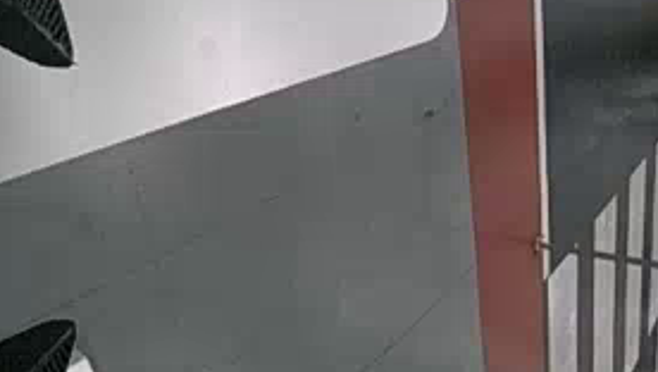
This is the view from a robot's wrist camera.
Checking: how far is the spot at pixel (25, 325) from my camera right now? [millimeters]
It's 1018 millimeters away.
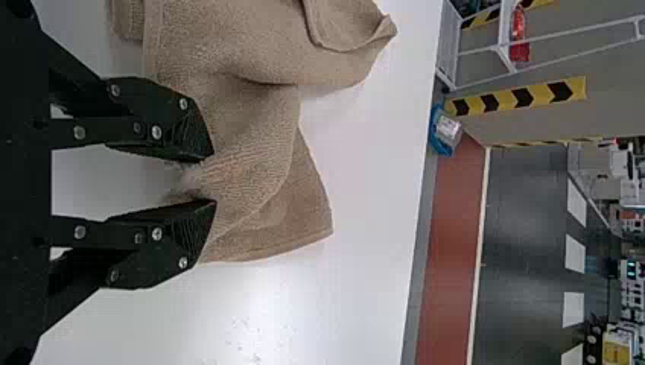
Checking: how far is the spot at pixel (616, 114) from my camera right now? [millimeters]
It's 1947 millimeters away.
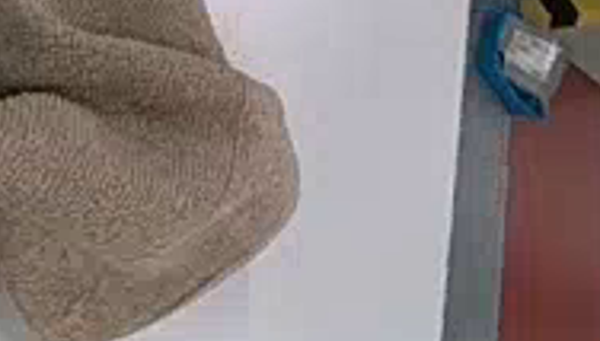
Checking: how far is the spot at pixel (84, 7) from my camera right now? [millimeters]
It's 236 millimeters away.
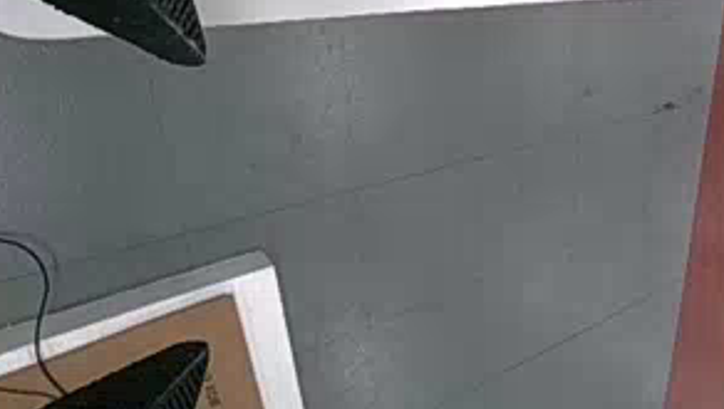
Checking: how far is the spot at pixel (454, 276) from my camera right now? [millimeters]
It's 1611 millimeters away.
